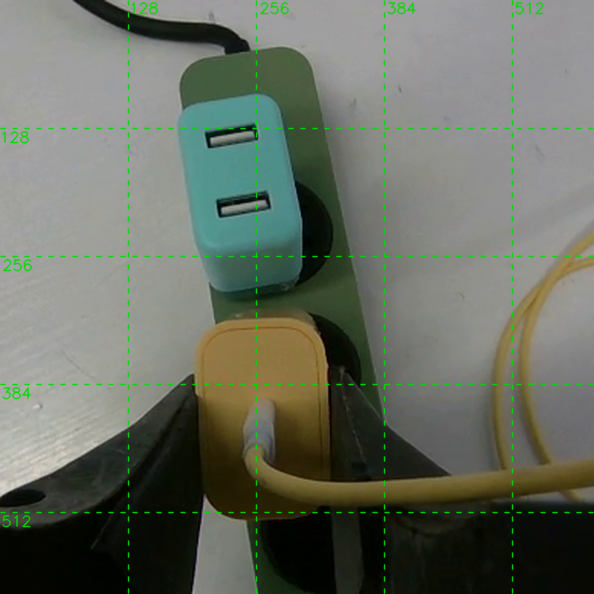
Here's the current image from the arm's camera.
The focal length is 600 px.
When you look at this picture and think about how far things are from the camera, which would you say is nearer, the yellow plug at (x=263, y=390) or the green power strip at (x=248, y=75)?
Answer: I'd say the yellow plug.
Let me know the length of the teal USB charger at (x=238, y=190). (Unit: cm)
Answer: Roughly 5.3cm.
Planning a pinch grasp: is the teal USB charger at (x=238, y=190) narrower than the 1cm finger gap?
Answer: Nope.
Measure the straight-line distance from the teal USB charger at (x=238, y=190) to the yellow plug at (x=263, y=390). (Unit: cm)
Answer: Straight line: 4.5cm.
